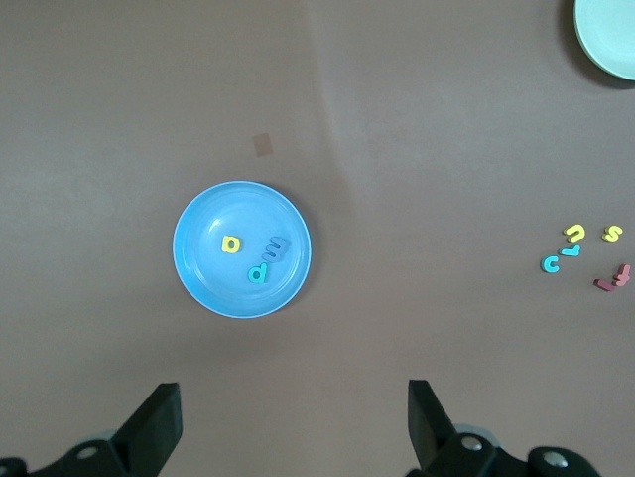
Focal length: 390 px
distance, fingertips to the blue plate at 241,248 - 42.1cm
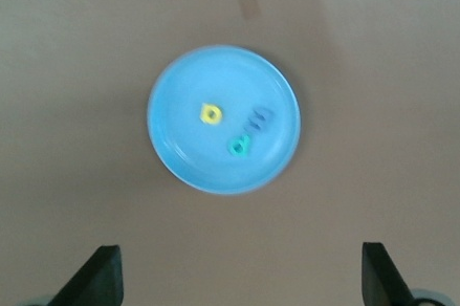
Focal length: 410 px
distance, fingertips to the blue plate at 222,109 - 39.3cm
